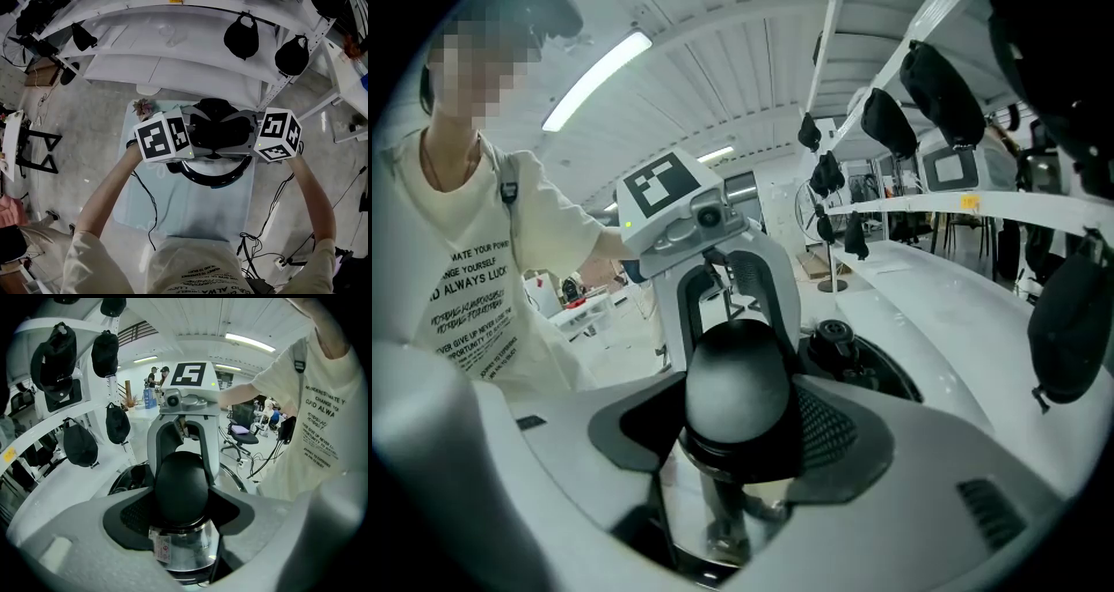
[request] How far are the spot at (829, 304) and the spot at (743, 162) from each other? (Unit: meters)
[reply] 4.2 metres
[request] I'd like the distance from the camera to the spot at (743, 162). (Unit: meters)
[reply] 4.0 metres
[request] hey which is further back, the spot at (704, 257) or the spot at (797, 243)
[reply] The spot at (797, 243)
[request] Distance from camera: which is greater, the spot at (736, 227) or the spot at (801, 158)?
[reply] The spot at (801, 158)
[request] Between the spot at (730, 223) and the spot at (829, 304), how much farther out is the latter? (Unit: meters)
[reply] 1.8 metres
